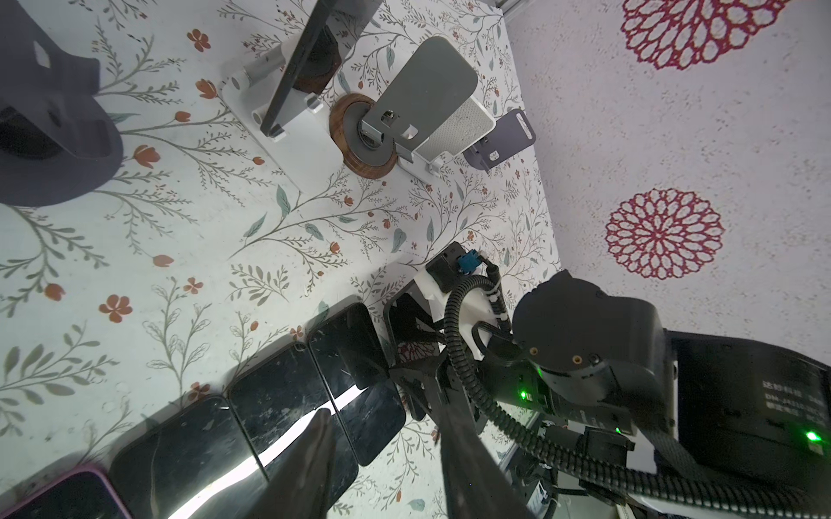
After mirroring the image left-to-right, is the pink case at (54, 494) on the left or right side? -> right
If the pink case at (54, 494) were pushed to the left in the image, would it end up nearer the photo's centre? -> no
